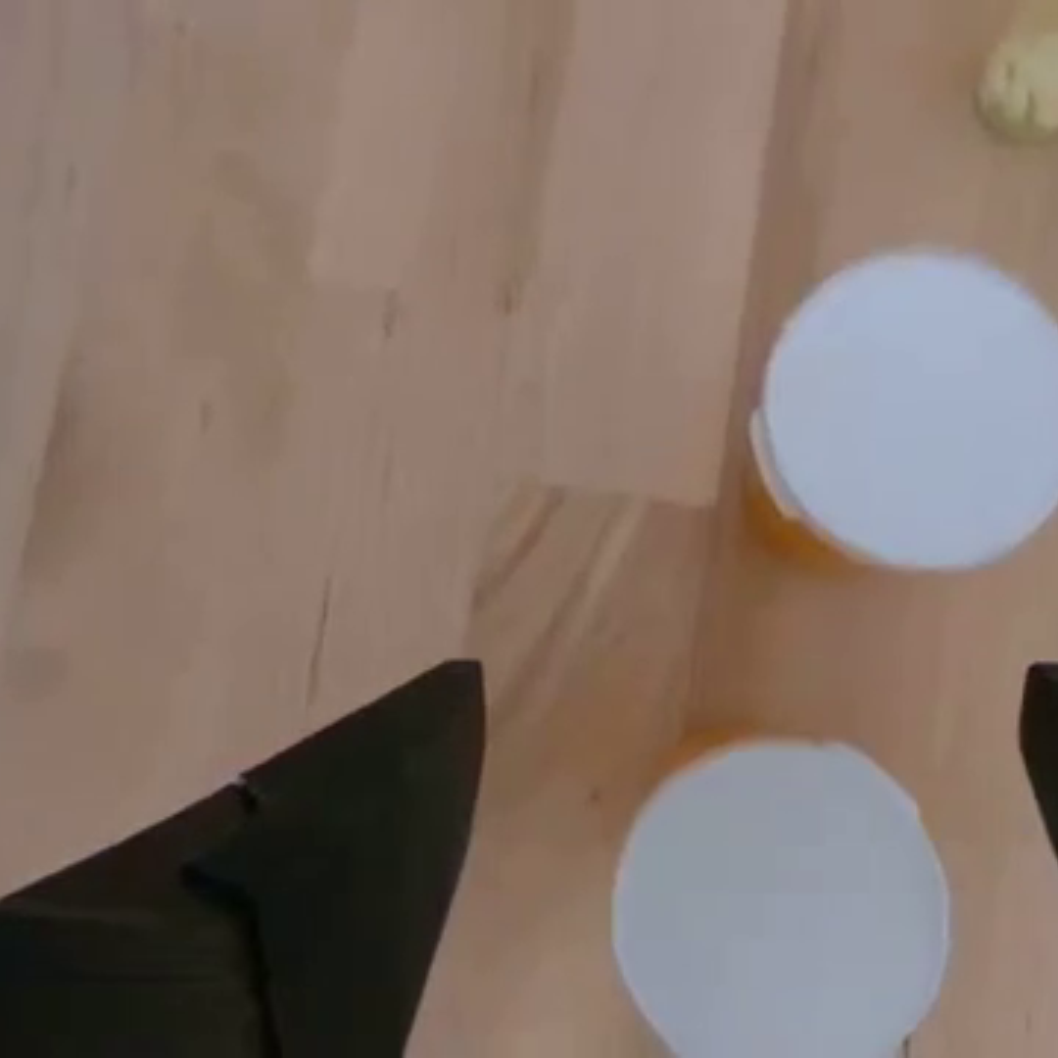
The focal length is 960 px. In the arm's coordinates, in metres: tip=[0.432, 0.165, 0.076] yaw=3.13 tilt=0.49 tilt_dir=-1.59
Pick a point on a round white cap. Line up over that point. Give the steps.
Round white cap: pixel (783, 891)
Going straight down, the gripper lands at: (724, 684)
Gap right in the picture: about 0.004 m
Gap up in the picture: about -0.027 m
Picture right, in the arm's axes = (cos(yaw), sin(yaw)) = (cos(3.13), sin(3.13)) = (-1.000, 0.012)
Picture up, in the arm's axes = (-sin(yaw), cos(yaw)) = (-0.012, -1.000)
Move = gap right * picture right + gap up * picture up = 0.004 * (-1.000, 0.012) + (-0.027) * (-0.012, -1.000) = (-0.004, 0.027) m
New position = tip + move = (0.432, 0.165) + (-0.004, 0.027) = (0.428, 0.192) m
Length of the move = sqrt((-0.004)^2 + 0.027^2) = 0.027 m
Lined up already (within 0.02 m)? 0.027 >= 0.02, so no
